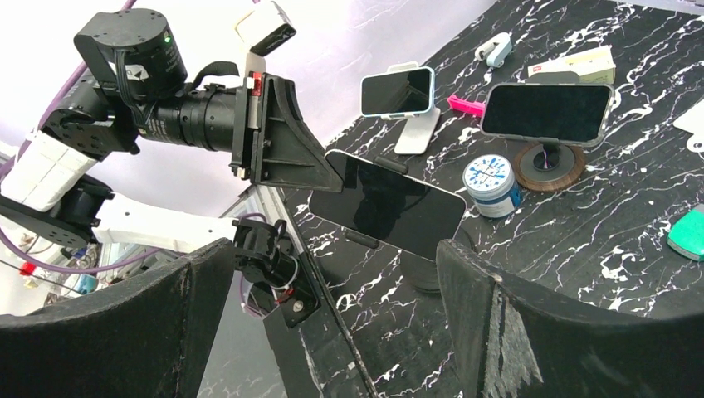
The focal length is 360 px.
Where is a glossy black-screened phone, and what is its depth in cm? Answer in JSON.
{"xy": [399, 211], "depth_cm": 36.1}
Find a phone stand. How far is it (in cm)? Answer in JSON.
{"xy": [549, 163], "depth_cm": 50.6}
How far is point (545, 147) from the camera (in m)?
0.510
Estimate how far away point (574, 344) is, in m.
0.058
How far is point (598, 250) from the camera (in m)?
0.426
